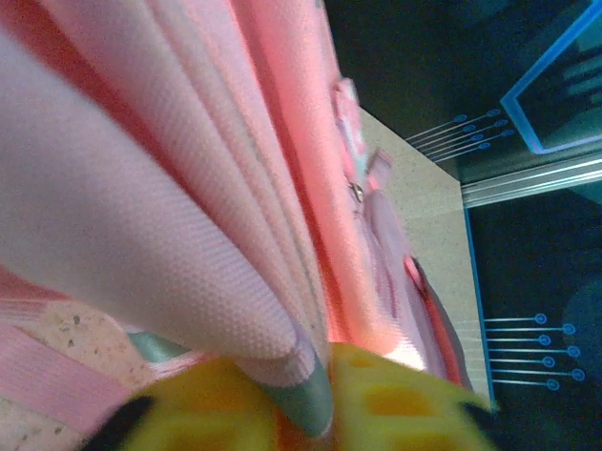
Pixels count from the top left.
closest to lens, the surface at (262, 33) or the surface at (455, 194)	The surface at (262, 33)
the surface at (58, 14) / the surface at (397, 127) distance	20.6 inches
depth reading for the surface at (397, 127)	21.3 inches
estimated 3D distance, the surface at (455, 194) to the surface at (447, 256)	6.1 inches
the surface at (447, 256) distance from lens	24.3 inches
